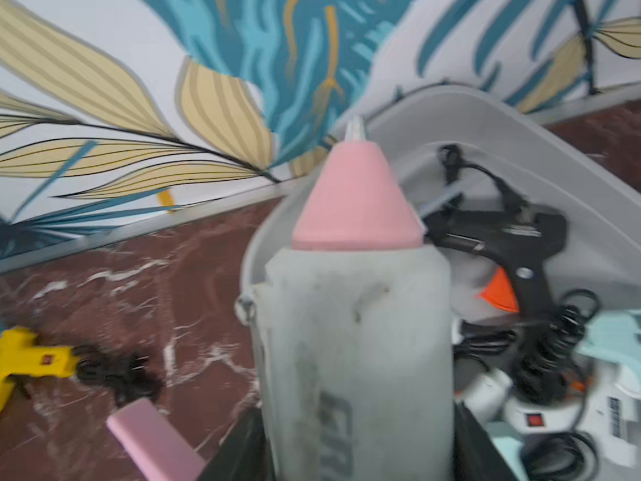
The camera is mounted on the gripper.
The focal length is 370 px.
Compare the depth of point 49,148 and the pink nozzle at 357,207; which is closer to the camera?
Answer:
The closer one is the pink nozzle at 357,207.
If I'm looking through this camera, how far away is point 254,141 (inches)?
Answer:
I'd estimate 18.1 in.
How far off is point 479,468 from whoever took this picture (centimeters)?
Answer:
Somewhere near 7.3 cm.
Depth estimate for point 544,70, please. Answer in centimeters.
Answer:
I'd estimate 40.5 cm.
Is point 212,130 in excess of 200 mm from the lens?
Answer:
yep
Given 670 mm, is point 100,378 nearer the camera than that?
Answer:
yep
